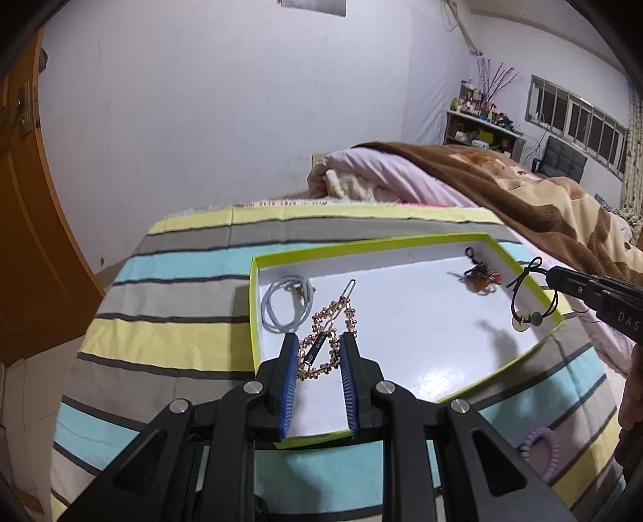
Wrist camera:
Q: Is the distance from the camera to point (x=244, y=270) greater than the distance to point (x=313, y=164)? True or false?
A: false
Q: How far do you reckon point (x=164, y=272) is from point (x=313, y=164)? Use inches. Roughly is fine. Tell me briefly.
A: Close to 50 inches.
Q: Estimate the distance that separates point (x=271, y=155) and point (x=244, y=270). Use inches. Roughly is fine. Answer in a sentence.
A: I get 43 inches.
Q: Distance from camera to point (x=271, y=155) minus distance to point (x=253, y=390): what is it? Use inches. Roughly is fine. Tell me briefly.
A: 42 inches farther.
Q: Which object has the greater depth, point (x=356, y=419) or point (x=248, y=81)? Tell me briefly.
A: Point (x=248, y=81), by depth.
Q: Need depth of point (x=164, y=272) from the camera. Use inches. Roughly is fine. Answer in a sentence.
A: That's 9 inches.
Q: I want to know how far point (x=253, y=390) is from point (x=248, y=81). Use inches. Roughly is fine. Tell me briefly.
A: ~48 inches
